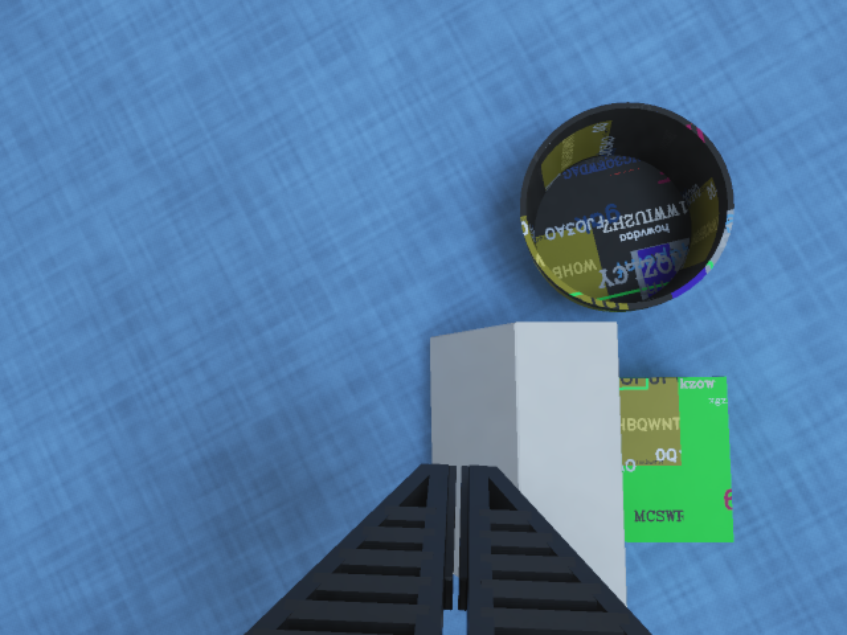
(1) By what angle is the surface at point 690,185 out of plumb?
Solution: 5 deg
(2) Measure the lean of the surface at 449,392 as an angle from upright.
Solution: 24 deg
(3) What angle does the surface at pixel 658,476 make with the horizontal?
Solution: 0 deg
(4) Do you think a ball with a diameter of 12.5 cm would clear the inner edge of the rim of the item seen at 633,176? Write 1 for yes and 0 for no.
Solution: 0
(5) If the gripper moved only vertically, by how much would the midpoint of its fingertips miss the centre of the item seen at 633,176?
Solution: 8.0 cm
